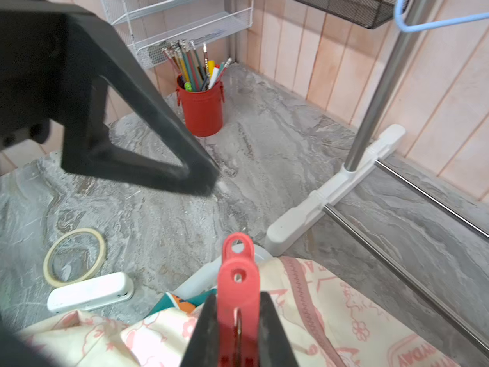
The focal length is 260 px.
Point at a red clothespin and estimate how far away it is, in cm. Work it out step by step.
Position in the image: (237, 296)
Edges: (217, 314), (258, 315)
Size in the image = sqrt((258 - 217)^2 + (315 - 314)^2) = 41 px
True size: about 1.2 cm
Depth = focal length * true size / size in the image = 260 * 1.2 / 41 = 7.6 cm
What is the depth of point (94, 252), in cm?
43.7
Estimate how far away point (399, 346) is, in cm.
22.2
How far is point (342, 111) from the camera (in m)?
0.66
